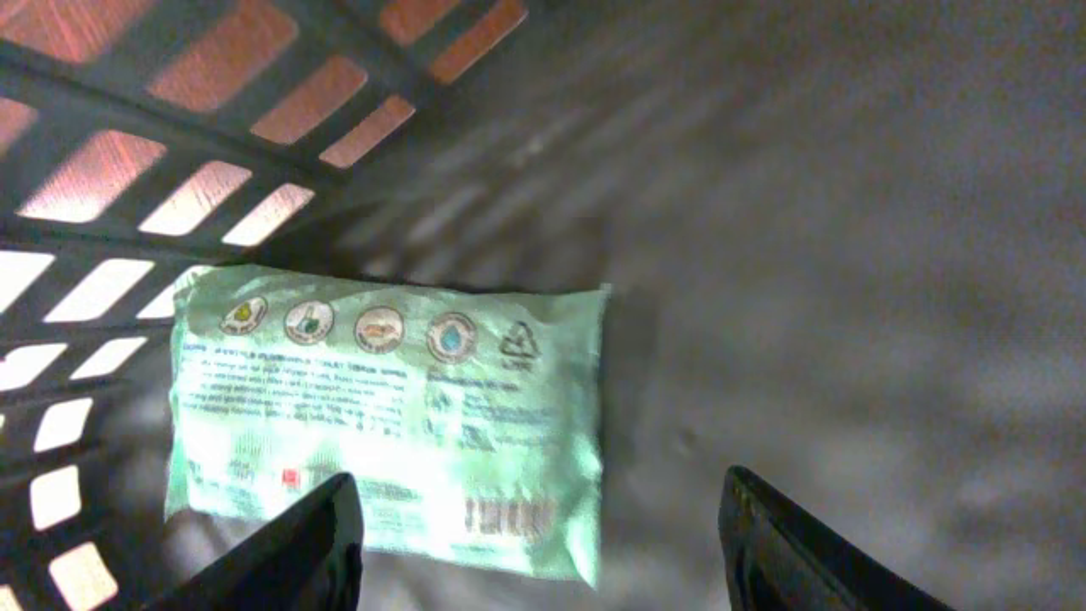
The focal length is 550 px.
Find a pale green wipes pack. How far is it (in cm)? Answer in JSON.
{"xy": [416, 387], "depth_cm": 13.9}
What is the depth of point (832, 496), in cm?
14.8
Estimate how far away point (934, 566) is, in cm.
14.5
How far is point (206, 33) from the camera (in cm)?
9.1
